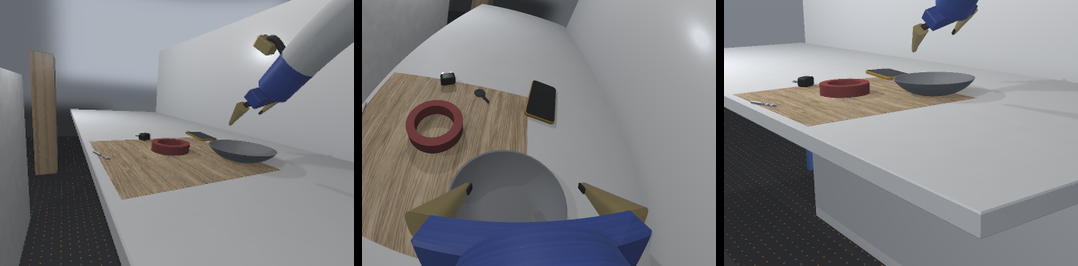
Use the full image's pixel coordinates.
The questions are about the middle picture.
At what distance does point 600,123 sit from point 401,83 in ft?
1.806

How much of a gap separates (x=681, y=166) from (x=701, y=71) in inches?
8.94

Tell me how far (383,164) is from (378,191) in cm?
4.9

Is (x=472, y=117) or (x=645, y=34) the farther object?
(x=645, y=34)

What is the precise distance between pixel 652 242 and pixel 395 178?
55.5 centimetres

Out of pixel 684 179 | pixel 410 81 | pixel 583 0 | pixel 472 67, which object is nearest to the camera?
pixel 684 179

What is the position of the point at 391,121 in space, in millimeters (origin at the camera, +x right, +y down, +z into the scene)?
(-287, -25, 245)

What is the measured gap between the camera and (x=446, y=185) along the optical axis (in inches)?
8.90

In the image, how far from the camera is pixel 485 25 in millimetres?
688

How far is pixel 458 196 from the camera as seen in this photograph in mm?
118

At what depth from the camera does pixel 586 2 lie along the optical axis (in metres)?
0.916

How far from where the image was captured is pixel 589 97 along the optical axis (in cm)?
55.6

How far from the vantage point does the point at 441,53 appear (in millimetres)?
435

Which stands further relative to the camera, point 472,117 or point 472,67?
point 472,67

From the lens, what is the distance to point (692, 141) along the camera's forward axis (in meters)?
0.276

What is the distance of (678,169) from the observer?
29.7 centimetres

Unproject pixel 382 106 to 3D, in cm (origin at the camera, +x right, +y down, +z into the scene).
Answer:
(-33.3, -6.0, 25.1)
